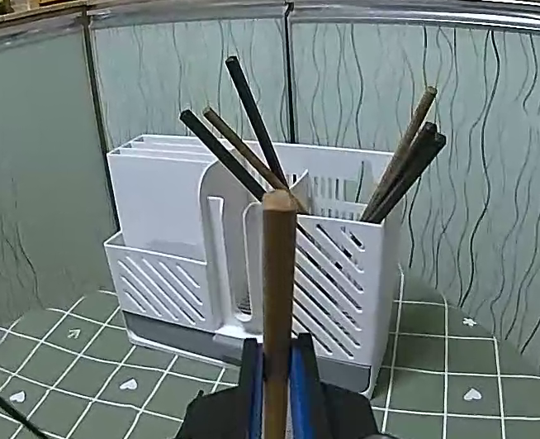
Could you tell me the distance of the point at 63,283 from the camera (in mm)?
995

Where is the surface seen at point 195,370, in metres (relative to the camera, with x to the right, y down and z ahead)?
(-0.066, 0.133, 0.434)

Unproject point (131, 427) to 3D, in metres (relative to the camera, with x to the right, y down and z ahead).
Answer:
(-0.111, 0.166, 0.373)

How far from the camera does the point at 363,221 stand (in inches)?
12.89

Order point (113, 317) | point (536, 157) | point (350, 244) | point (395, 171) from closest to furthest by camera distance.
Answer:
point (395, 171)
point (350, 244)
point (113, 317)
point (536, 157)

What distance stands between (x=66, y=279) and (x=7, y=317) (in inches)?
6.20

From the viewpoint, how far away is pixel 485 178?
61.9cm

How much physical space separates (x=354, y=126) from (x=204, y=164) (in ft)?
1.214

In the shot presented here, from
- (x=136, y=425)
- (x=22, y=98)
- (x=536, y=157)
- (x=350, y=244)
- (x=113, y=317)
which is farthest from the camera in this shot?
(x=22, y=98)

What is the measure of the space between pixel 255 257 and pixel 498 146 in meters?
0.389

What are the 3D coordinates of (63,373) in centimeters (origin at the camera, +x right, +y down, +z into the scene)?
(-19.5, 14.4, 43.6)

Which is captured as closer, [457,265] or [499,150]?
[499,150]

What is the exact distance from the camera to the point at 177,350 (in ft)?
1.484

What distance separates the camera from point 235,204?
1.247ft

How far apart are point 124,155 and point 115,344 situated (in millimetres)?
188

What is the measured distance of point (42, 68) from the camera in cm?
84.7

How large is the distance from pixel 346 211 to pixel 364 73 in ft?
1.035

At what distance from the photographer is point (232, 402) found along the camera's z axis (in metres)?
0.095

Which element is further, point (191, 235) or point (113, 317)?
point (113, 317)

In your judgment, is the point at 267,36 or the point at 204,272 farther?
the point at 267,36

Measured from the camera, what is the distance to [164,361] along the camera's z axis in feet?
1.463

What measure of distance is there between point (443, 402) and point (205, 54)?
626mm

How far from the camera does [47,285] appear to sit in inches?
37.75
